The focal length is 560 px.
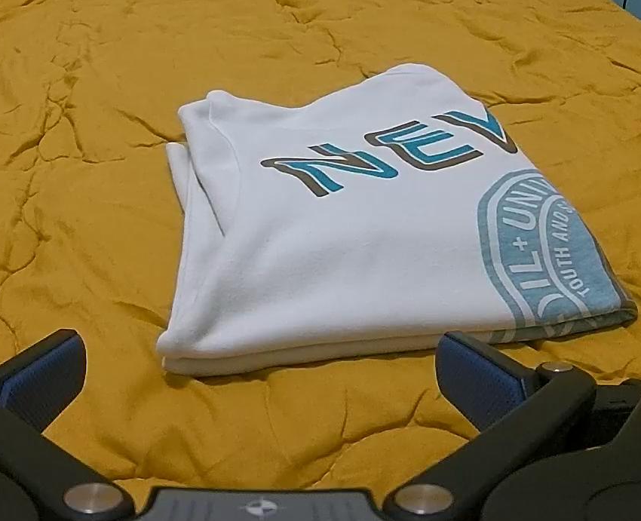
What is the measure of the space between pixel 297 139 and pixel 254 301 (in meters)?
0.192

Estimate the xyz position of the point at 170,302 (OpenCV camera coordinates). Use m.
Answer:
(-0.077, 0.023, 0.281)

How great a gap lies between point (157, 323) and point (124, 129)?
0.262m

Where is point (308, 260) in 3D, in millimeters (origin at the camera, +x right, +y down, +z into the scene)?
(-6, 0, 270)

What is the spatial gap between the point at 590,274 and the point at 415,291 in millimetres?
104

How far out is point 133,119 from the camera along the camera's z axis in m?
0.481

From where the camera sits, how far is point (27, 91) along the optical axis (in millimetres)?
531

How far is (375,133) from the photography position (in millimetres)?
415

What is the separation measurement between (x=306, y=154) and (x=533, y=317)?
0.197 m

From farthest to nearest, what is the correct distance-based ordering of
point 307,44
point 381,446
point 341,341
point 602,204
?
point 307,44
point 602,204
point 341,341
point 381,446

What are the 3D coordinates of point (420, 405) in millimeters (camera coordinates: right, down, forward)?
(42, 61, 226)

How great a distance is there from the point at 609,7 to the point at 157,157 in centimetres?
90.0

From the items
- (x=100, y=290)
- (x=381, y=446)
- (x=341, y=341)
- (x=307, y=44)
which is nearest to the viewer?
(x=381, y=446)

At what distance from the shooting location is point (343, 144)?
403 millimetres

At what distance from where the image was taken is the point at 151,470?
8.00 inches

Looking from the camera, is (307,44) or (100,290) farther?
(307,44)

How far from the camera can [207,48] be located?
2.062 feet

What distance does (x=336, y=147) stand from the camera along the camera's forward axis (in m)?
0.399

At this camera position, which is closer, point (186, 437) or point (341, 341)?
point (186, 437)

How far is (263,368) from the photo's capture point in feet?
0.819

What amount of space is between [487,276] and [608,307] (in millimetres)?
70

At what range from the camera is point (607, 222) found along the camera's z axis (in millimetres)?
338
